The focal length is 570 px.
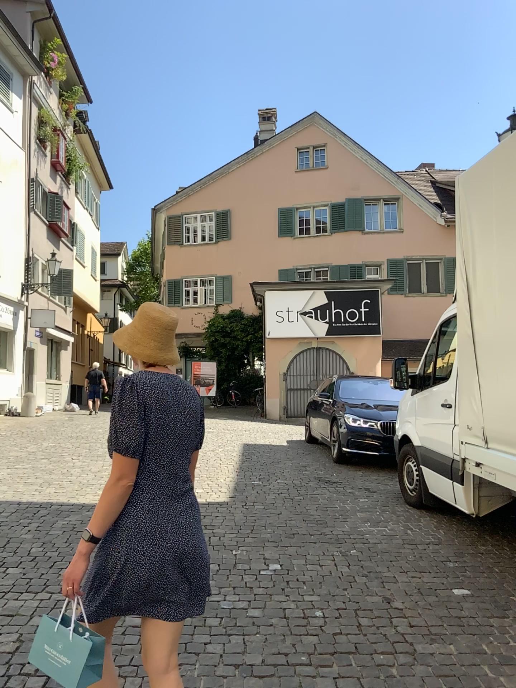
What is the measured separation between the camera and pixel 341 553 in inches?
179

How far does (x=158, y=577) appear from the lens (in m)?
1.89

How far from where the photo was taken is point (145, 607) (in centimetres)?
194

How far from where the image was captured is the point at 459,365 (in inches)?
183

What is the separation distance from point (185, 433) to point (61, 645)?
0.76 m

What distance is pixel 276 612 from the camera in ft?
11.6

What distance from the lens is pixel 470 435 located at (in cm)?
451

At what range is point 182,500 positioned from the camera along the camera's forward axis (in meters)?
2.02

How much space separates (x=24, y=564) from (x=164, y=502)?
2620mm

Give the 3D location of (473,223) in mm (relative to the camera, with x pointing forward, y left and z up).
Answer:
(4434, -1652, 919)

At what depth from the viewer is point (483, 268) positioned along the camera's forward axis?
14.4 feet

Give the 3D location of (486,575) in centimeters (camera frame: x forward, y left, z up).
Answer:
(421, -167, -171)

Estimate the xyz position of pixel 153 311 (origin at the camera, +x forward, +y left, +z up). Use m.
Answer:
(2.04, 0.38, 0.11)

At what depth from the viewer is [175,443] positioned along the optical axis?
1.99m

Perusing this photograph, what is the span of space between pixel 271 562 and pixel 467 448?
177 centimetres

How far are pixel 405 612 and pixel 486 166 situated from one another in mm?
3217

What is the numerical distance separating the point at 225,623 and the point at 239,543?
135 cm
